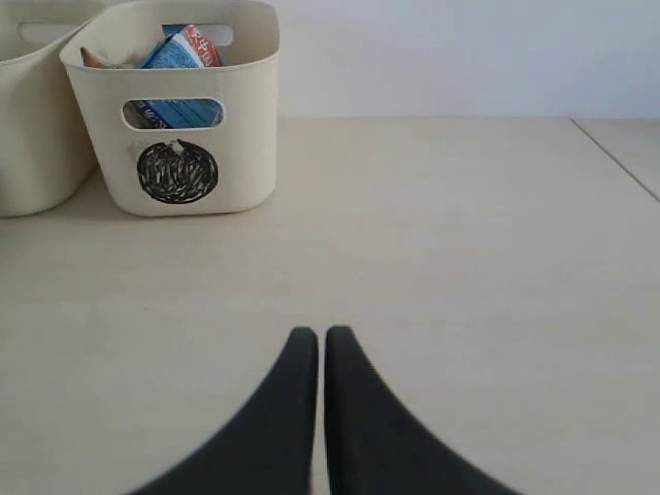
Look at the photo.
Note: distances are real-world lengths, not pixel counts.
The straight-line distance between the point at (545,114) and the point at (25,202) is 23.8 inches.
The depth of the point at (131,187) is 17.6 inches.
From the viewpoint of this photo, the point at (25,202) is 18.2 inches away.
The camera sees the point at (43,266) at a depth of 16.3 inches.
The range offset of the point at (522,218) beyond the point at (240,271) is 2.7 inches.
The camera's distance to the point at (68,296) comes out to 15.2 inches.
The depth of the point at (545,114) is 26.2 inches.
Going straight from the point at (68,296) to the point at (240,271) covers 5.0 inches.
